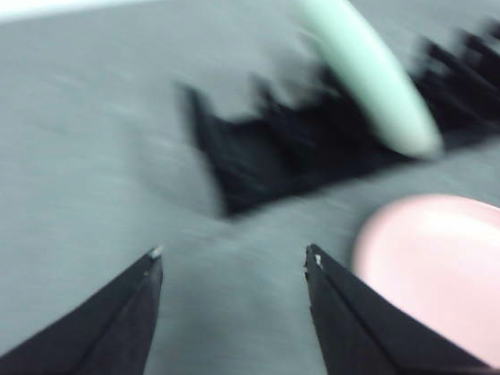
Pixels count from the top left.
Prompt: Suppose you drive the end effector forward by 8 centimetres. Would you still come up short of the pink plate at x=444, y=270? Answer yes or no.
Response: yes

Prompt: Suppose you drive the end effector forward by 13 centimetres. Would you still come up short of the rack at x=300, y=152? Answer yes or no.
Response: yes

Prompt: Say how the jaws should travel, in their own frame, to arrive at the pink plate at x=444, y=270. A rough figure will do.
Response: right: 7 inches / down: 6 inches / forward: 8 inches

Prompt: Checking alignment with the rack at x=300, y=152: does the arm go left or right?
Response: right

